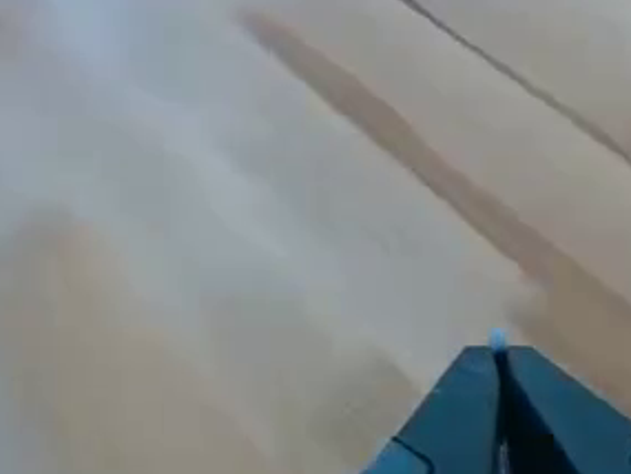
Checking point (439, 359) against point (421, 435), the farther from the camera turns out to be point (439, 359).
The z-distance from the camera to point (350, 280) is 0.214 m.
In this image, the depth of point (470, 40) is roughly 0.230 m.
The picture puts point (74, 187) at a depth of 0.268 m.
